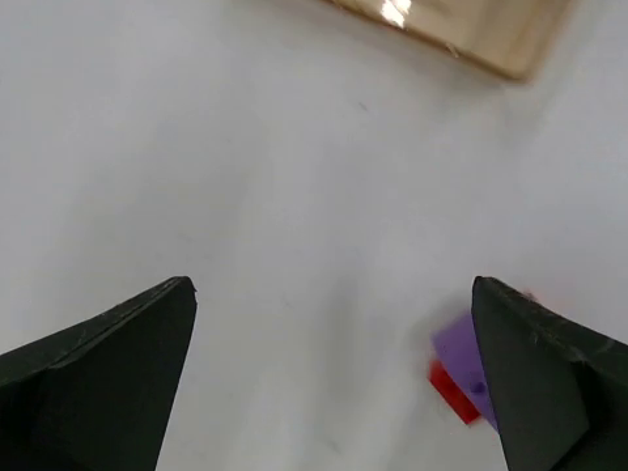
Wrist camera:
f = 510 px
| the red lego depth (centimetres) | 25.6 |
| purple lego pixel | x=458, y=346 |
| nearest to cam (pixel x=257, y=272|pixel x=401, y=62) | pixel x=401, y=62 |
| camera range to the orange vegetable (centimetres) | not in frame |
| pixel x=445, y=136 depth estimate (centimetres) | 24.4 |
